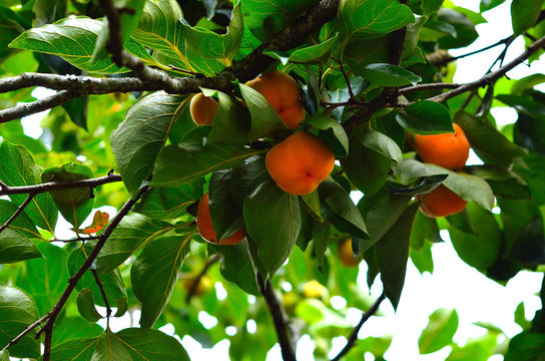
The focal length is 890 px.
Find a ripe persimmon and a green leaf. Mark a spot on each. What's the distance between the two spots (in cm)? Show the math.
Ripe persimmon: pixel (300, 162), depth ≈ 88.7 cm
Green leaf: pixel (75, 44), depth ≈ 92.0 cm
Difference across the image ≈ 26.1 cm
Depth difference = 92.0 − 88.7 = 3.3 cm
Straight-line distance = √(difference across the image² + depth difference²) = √(26.1² + 3.3²) = 26.3 cm
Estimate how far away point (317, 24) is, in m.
0.949
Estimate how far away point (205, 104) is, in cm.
94.7
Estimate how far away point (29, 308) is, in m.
1.109
